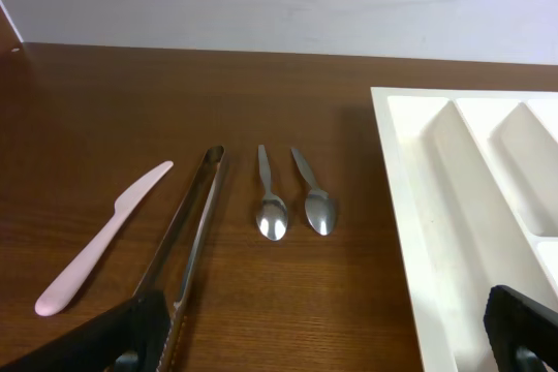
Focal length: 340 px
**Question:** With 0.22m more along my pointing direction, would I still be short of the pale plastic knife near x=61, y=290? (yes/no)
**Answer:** no

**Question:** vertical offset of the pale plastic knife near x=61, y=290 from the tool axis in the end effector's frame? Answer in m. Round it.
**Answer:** 0.10m down

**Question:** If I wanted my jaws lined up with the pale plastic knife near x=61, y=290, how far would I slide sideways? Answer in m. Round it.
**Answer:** 0.20m left

